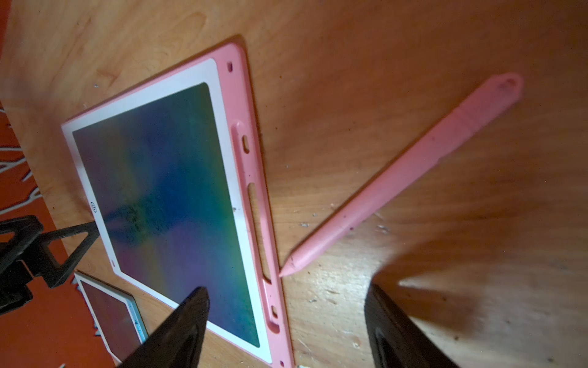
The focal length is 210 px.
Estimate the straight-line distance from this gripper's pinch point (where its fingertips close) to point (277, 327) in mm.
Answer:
59

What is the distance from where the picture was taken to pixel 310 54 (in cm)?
8.3

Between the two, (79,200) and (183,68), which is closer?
(183,68)

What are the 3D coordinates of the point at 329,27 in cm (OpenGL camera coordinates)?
(1.5, 5.3, -7.7)

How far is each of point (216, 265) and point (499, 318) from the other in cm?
15.1

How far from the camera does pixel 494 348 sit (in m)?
0.076

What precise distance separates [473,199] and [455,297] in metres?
0.037

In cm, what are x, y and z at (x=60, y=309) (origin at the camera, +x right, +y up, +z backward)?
(-51.2, -26.8, -46.0)

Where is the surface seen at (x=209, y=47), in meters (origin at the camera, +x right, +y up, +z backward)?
(-0.042, 0.065, -0.108)

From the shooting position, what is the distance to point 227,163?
0.118 m

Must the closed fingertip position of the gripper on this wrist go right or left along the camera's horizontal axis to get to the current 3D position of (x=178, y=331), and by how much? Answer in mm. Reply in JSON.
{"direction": "left", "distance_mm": 39}

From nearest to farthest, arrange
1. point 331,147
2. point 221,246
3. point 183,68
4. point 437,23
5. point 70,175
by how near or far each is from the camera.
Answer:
point 437,23 → point 331,147 → point 183,68 → point 221,246 → point 70,175

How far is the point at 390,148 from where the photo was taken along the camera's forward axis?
0.077m

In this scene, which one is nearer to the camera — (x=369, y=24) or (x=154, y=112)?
(x=369, y=24)

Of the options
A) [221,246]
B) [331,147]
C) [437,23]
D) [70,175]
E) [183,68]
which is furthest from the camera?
[70,175]

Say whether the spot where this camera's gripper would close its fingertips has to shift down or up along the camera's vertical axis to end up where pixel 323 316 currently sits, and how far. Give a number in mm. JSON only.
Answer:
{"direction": "down", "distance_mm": 21}

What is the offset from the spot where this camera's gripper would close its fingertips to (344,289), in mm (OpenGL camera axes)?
(27, 0, -9)

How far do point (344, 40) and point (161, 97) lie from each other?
120mm

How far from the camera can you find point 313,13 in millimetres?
78

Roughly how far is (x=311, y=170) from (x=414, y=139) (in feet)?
0.137

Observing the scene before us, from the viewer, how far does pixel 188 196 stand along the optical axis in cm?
14.6

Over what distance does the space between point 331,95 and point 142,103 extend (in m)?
0.141

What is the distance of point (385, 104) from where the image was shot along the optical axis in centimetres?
7.4

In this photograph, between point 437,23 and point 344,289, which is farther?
point 344,289

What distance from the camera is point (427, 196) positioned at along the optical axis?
0.074 metres

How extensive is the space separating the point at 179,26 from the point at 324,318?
0.568 feet

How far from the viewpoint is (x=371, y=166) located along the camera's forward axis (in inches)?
3.22
